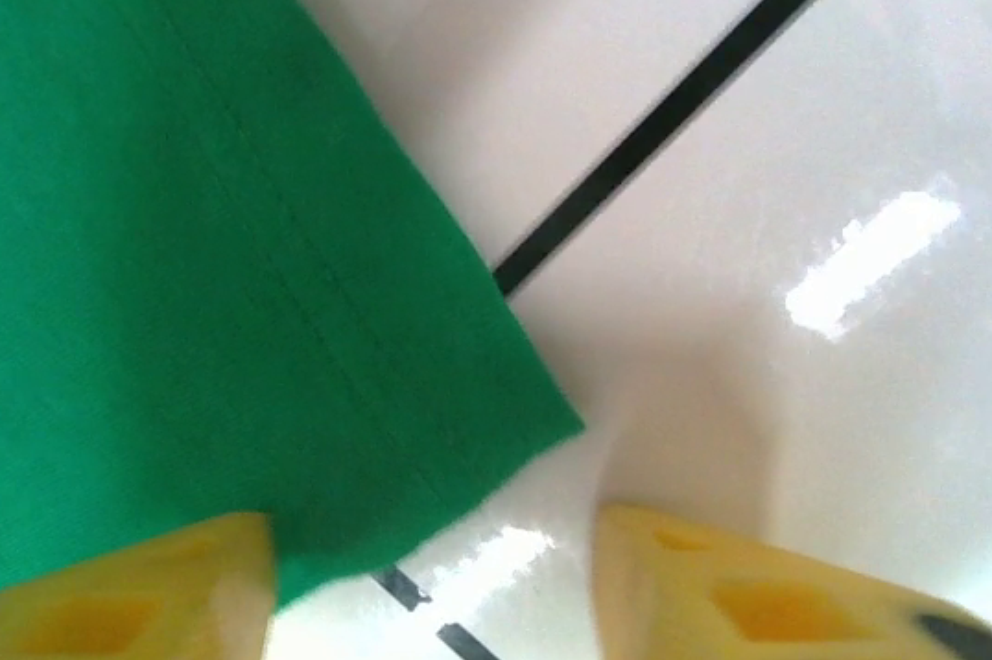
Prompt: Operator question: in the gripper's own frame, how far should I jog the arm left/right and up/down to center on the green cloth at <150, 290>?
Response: left 36 millimetres, then up 29 millimetres

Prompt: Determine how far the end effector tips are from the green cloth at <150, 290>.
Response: 49 millimetres

